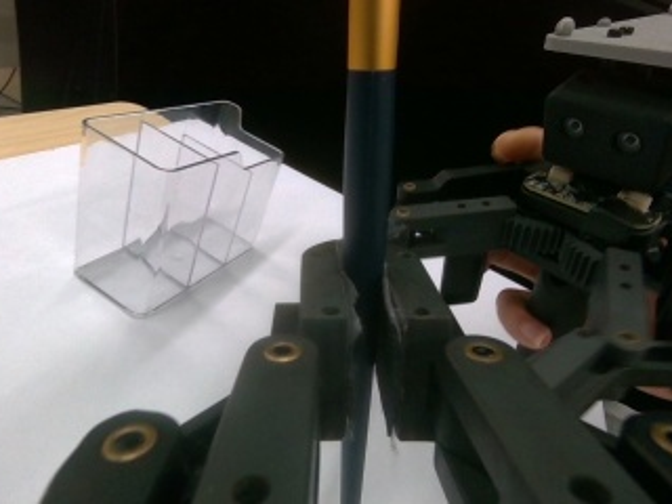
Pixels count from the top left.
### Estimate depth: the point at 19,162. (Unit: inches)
About 13.6 inches from the camera.

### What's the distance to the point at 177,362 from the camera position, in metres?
Depth: 0.251 metres.

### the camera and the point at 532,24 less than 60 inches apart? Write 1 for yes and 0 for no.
1

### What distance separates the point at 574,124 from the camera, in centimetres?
That's 15.8 centimetres.

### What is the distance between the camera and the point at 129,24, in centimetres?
The point at 129,24 sits about 112.9 centimetres away.

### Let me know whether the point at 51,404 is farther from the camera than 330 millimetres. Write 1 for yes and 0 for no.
0

